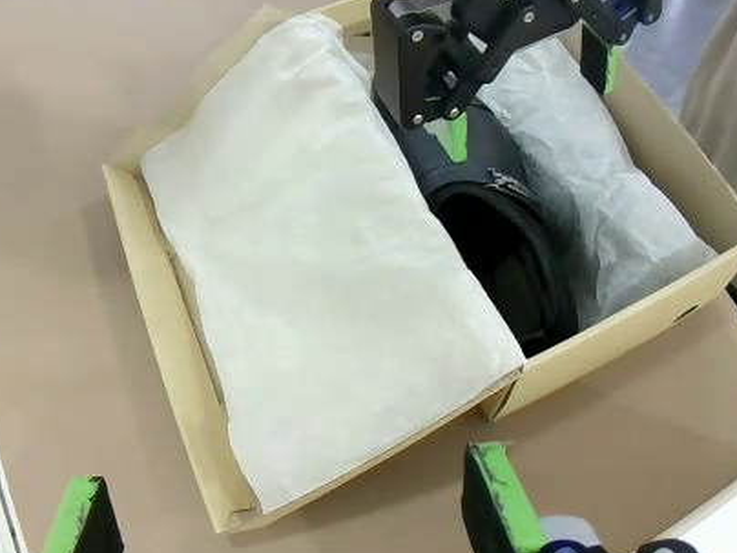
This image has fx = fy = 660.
I'd like to know which is nearer the camera: the spot at pixel (130,364) or the spot at pixel (566,484).
the spot at pixel (566,484)
Say the depth of the spot at pixel (48,159). Measure in inches.
25.4 inches
Does the gap between the lens and the spot at pixel (199,488) exceed 40 inches? Reply YES or NO.
NO
The spot at pixel (15,300): more than 50 inches from the lens or not? Reply YES or NO.
NO
What's the as-the-crow-flies distance from the spot at pixel (199,488) to the spot at pixel (130,364) in inches?
4.9 inches
What's the spatial distance between the spot at pixel (15,300) and the spot at pixel (8,152) in inches?
8.1 inches
